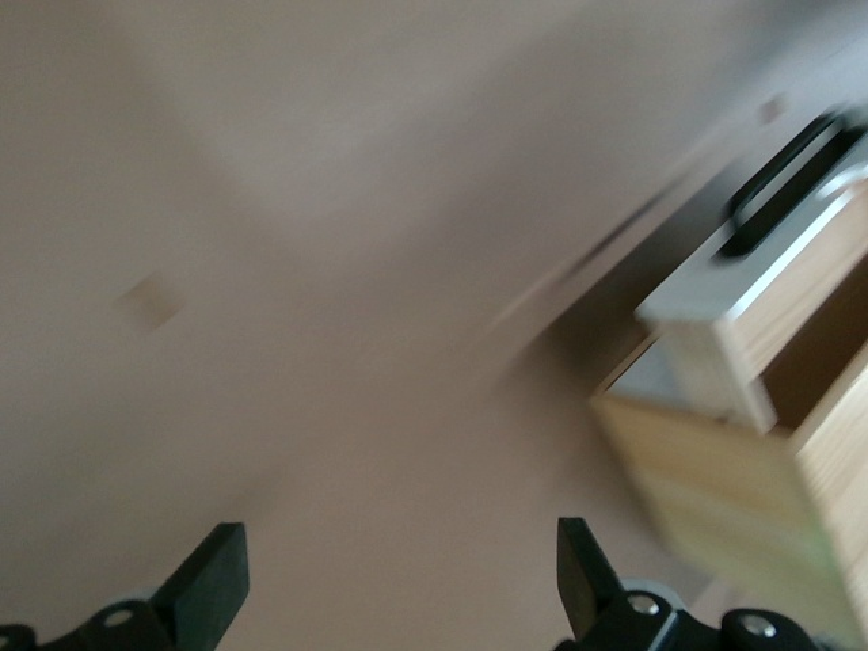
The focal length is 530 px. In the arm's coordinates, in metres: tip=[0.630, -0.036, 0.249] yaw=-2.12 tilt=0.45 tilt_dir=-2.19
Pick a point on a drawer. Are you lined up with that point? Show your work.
Drawer: at (760, 290)
Where the gripper would land: (278, 382)
Offset right in the image ≈ 0.282 m
Offset up in the image ≈ 0.061 m
Image right, in the arm's axes = (cos(yaw), sin(yaw)) = (cos(-2.12), sin(-2.12)) = (-0.522, -0.853)
Image up, in the arm's axes = (-sin(yaw), cos(yaw)) = (0.853, -0.522)
Move = offset right × image right + offset up × image up = 0.282 × (-0.522, -0.853) + 0.061 × (0.853, -0.522) = (-0.095, -0.272) m
Target = tip + move = (0.630, -0.036) + (-0.095, -0.272) = (0.535, -0.308) m
Distance to move = √((-0.095)² + (-0.272)²) = 0.288 m
Lined up (within 0.02 m)? 0.288 ≥ 0.02, so no
